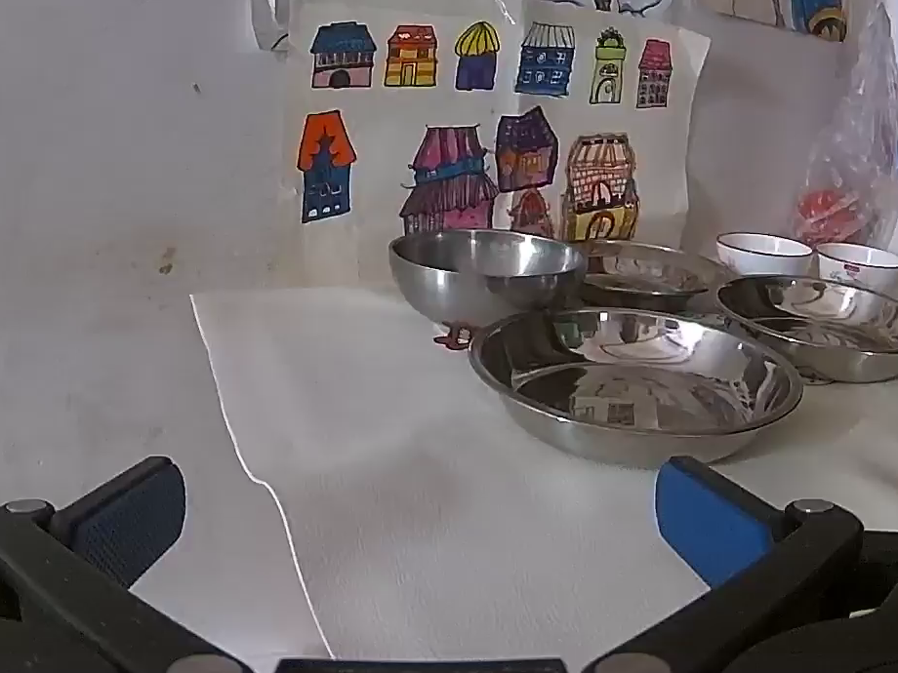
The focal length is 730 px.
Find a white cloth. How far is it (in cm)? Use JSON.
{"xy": [441, 534], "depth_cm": 25.2}
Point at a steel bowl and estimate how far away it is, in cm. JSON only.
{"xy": [609, 383], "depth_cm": 36.7}
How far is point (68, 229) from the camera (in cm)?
47.0
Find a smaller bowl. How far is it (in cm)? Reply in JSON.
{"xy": [853, 264], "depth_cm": 52.3}
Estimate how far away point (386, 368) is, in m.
0.406
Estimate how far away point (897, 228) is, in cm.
62.6
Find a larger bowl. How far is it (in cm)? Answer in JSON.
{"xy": [473, 278], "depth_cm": 40.9}
